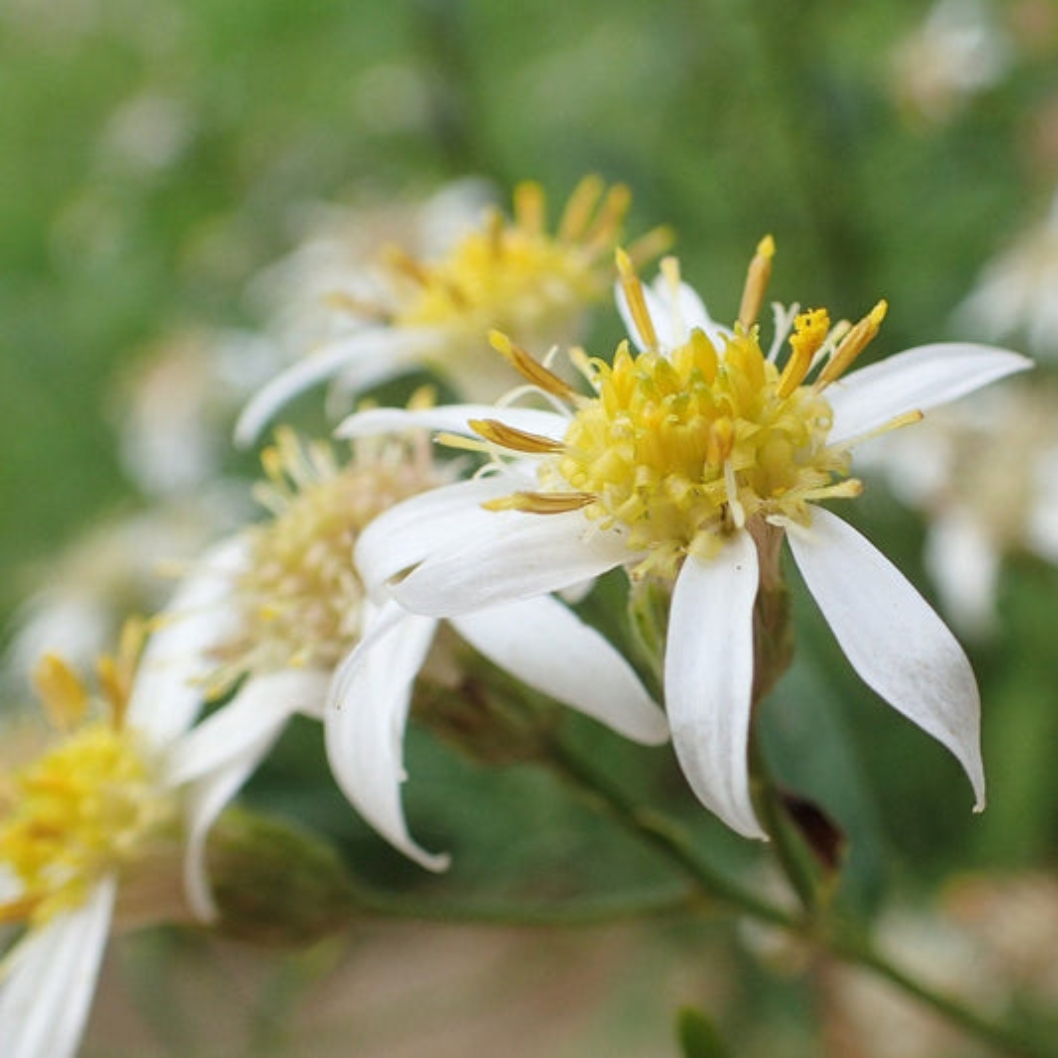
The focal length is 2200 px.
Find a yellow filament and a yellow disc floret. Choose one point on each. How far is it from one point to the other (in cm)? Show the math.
Yellow filament: pixel (540, 503), depth ~ 5.6 cm
Yellow disc floret: pixel (693, 429), depth ~ 5.7 cm
Gap across the image ~ 0.4 cm
Depth gap = 5.7 - 5.6 = 0.1 cm
Straight-line distance = sqrt(gap across the image**2 + depth gap**2) = sqrt(0.4**2 + 0.1**2) = 0.4 cm
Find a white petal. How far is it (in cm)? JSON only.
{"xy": [892, 636], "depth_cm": 5.2}
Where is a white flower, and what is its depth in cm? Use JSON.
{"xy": [697, 509], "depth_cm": 5.7}
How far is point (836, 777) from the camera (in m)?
0.069
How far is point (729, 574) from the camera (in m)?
0.054
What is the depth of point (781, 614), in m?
0.057
